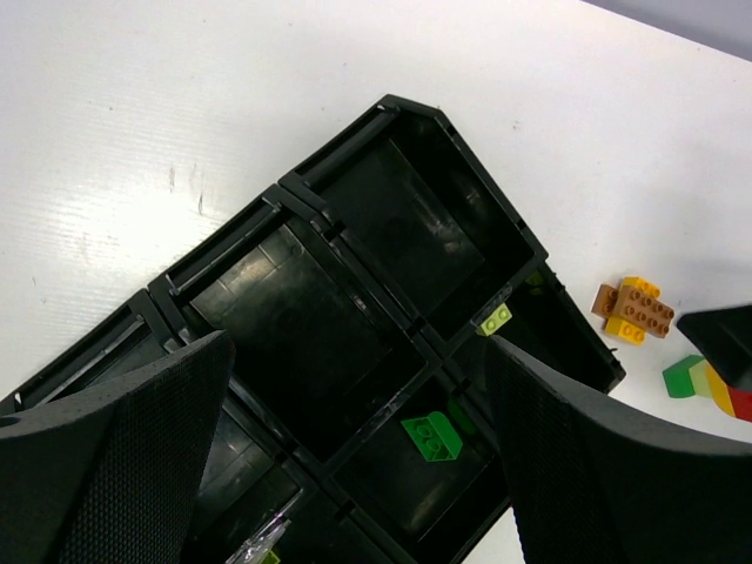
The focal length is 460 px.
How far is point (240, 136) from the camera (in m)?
0.371
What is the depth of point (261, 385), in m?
0.374
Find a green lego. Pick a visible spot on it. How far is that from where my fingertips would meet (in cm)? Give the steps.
Where the fingertips would meet: pixel (356, 339), depth ≈ 14.9 cm
Green lego: pixel (431, 434), depth ≈ 39.6 cm
Ahead = object depth - fingertip depth = 39.6 - 14.9 = 24.7 cm
Right of the fingertips ≈ 5.5 cm
Down from the fingertips ≈ 11.1 cm
Straight-line distance = √(ahead² + right² + down²) = √(24.7² + 5.5² + 11.1²) = 27.6 cm
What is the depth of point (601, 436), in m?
0.073
